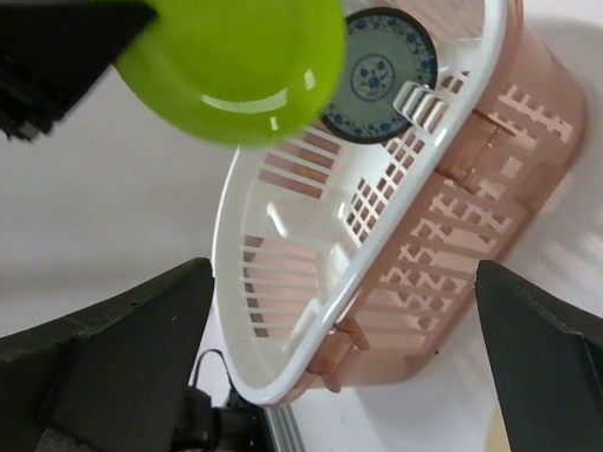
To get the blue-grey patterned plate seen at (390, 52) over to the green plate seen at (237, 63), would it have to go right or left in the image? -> left
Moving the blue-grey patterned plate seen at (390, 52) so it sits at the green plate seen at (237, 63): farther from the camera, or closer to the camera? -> closer
